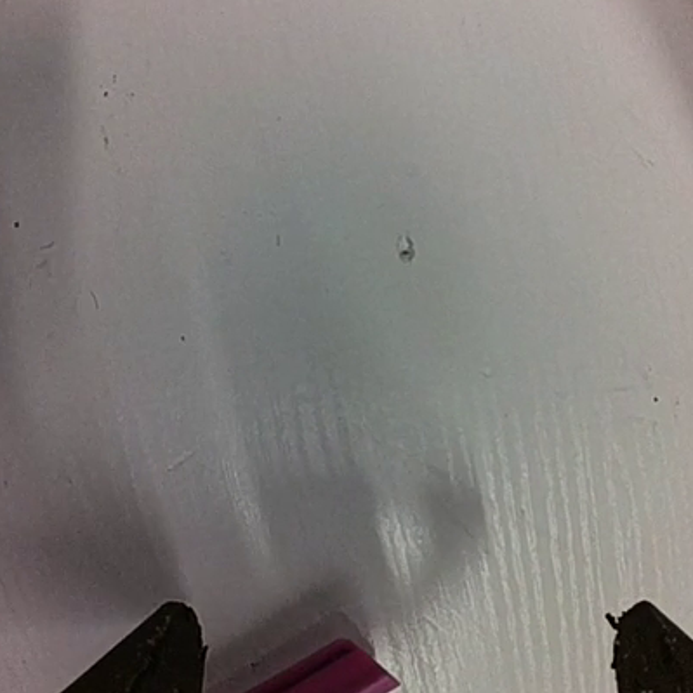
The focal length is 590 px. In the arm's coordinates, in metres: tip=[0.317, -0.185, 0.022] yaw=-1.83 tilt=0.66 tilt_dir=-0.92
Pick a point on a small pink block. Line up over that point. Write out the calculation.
Small pink block: pixel (337, 679)
Where the gripper would land: (368, 592)
Error right in the picture ≈ -0.010 m
Error up in the picture ≈ -0.016 m
Picture right, in the arm's axes = (cos(yaw), sin(yaw)) = (cos(-1.83), sin(-1.83)) = (-0.256, -0.967)
Picture up, in the arm's axes = (-sin(yaw), cos(yaw)) = (0.967, -0.256)
Move = error right · picture right + error up · picture up = -0.010 · (-0.256, -0.967) + (-0.016) · (0.967, -0.256) = (-0.013, 0.014) m
Goal = tip + move = (0.317, -0.185) + (-0.013, 0.014) = (0.304, -0.171) m
Length of the move = √((-0.013)² + 0.014²) = 0.019 m
Already lined up (within 0.02 m)? 0.019 < 0.02, so yes
